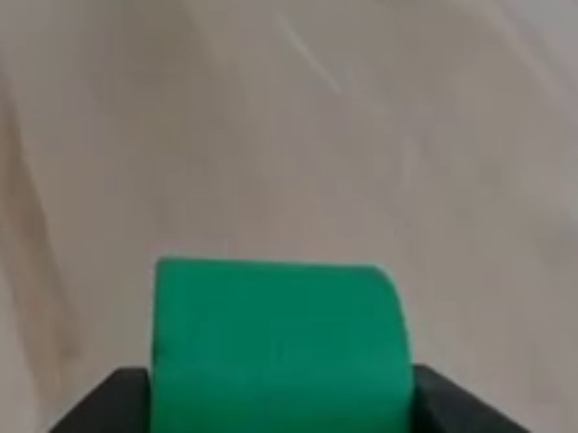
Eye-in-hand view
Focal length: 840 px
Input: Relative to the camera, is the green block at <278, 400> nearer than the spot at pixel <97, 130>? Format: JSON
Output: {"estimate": true}
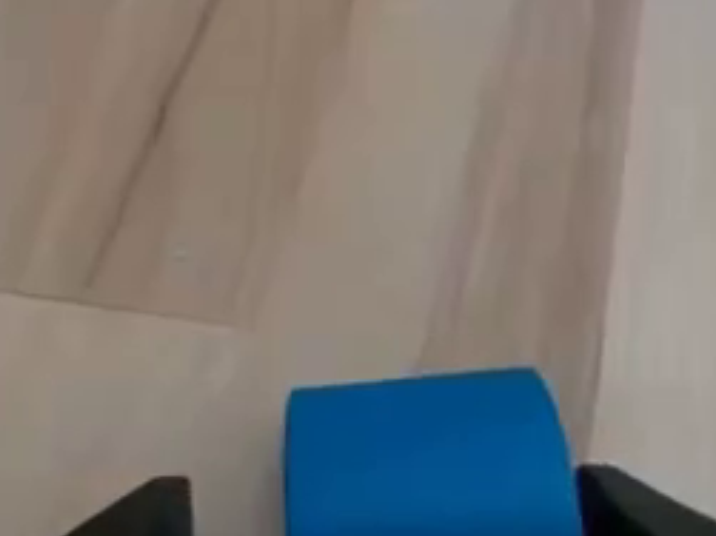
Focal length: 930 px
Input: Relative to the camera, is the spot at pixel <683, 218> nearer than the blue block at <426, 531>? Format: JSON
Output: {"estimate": false}
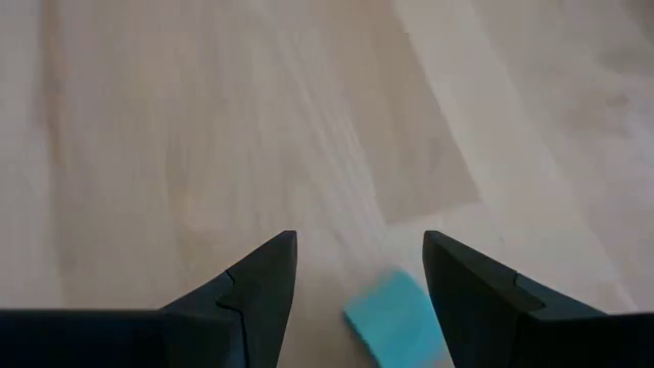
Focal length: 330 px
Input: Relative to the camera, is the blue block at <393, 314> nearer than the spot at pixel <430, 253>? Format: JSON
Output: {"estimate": false}
